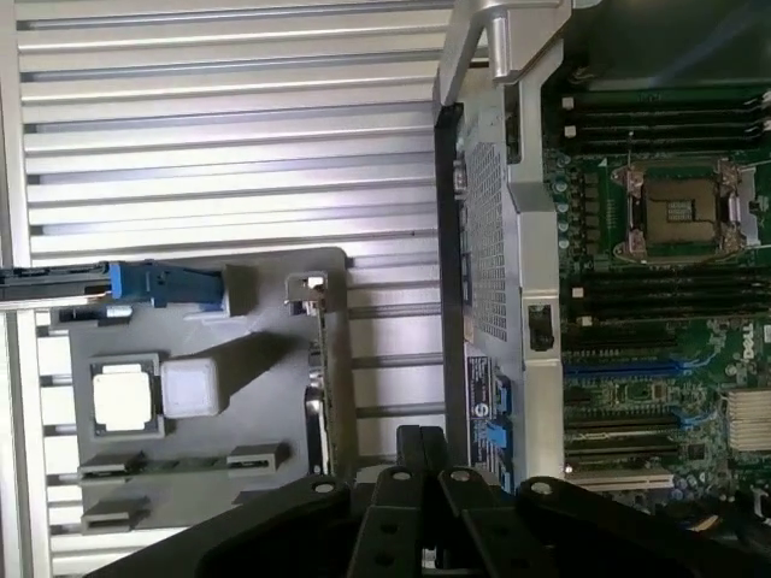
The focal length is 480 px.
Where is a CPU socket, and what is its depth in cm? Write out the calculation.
Pixel: (683, 219)
Edge pixels: (626, 214), (748, 211)
Size in pixels = sqrt((748 - 626)**2 + (214 - 211)**2) = 122 px
Physical size ~ 8.5 cm
Distance from the camera = focal length * physical size / size in pixels = 480 * 8.5 / 122 = 33.4 cm
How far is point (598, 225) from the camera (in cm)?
34.6
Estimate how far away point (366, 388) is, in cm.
37.5
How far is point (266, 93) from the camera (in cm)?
37.3
